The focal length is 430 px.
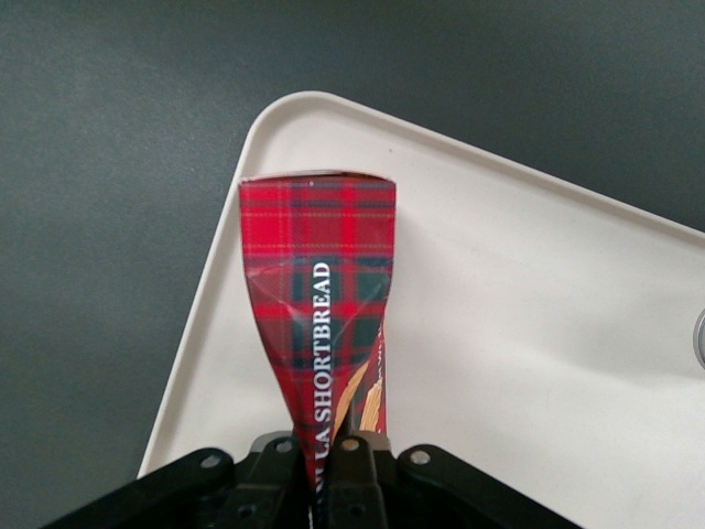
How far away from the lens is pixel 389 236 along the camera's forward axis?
113 millimetres

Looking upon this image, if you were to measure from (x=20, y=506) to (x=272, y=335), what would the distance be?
0.207 m

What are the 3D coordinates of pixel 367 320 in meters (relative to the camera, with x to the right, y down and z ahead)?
(0.003, 0.013, 0.114)

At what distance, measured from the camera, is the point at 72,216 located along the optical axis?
0.700 ft

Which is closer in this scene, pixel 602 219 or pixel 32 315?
pixel 32 315

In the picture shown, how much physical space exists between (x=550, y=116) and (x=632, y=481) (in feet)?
0.713

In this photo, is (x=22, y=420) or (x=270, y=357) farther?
(x=22, y=420)

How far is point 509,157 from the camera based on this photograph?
23.7 cm

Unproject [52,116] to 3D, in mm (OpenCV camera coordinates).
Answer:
(-150, -76, 211)

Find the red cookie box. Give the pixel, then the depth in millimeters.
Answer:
(318,298), 110 millimeters

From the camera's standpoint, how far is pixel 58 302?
0.214 meters

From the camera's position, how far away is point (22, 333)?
0.213m

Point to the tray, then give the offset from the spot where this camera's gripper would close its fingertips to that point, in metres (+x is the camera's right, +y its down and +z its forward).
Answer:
(530, 331), offset (0.111, -0.018, 0.076)

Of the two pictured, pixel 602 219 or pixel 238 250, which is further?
pixel 602 219

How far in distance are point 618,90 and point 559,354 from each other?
153 mm

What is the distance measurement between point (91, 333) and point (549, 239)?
0.816 ft

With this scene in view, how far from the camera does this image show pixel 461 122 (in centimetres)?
23.3

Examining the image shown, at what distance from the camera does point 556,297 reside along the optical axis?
0.241 meters

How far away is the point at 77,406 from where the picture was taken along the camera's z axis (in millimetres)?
217
